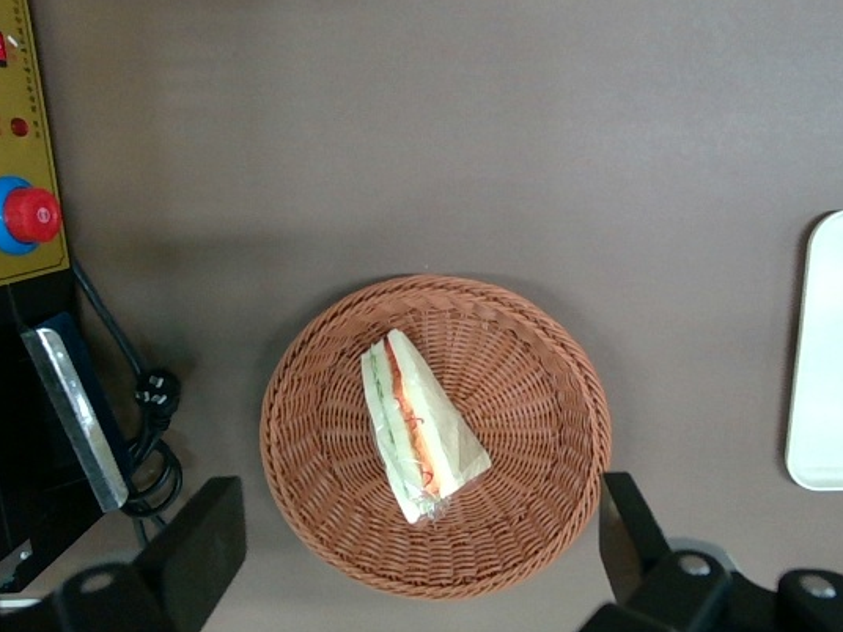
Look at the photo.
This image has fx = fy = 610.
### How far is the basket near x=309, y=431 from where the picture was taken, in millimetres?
539 mm

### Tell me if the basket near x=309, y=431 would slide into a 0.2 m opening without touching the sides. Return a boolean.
False

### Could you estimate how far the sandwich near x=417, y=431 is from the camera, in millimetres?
460 mm

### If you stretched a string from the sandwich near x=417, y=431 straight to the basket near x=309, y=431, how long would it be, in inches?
5.3 in

